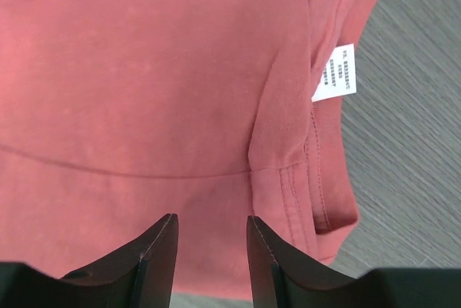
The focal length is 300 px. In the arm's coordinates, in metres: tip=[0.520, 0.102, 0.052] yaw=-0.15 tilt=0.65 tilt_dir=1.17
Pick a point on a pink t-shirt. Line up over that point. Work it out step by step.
Pink t-shirt: pixel (120, 113)
Going straight down, the gripper lands at: (202, 202)
Gap right in the image ≈ -0.042 m
Gap up in the image ≈ 0.051 m
Image right, in the arm's axes = (cos(yaw), sin(yaw)) = (cos(-0.15), sin(-0.15)) = (0.989, -0.149)
Image up, in the arm's axes = (-sin(yaw), cos(yaw)) = (0.149, 0.989)
Move = gap right × image right + gap up × image up = -0.042 × (0.989, -0.149) + 0.051 × (0.149, 0.989) = (-0.034, 0.057) m
Target = tip + move = (0.520, 0.102) + (-0.034, 0.057) = (0.486, 0.159) m
Length of the move = √((-0.034)² + 0.057²) = 0.066 m
Lined up already (within 0.02 m)? 0.066 ≥ 0.02, so no
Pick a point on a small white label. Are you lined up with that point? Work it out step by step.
Small white label: pixel (339, 81)
Going straight down, the gripper lands at: (202, 202)
Gap right in the image ≈ 0.078 m
Gap up in the image ≈ 0.069 m
Image right, in the arm's axes = (cos(yaw), sin(yaw)) = (cos(-0.15), sin(-0.15)) = (0.989, -0.149)
Image up, in the arm's axes = (-sin(yaw), cos(yaw)) = (0.149, 0.989)
Move = gap right × image right + gap up × image up = 0.078 × (0.989, -0.149) + 0.069 × (0.149, 0.989) = (0.087, 0.057) m
Target = tip + move = (0.520, 0.102) + (0.087, 0.057) = (0.607, 0.159) m
Length of the move = √(0.087² + 0.057²) = 0.104 m
Lined up (within 0.02 m)? 0.104 ≥ 0.02, so no
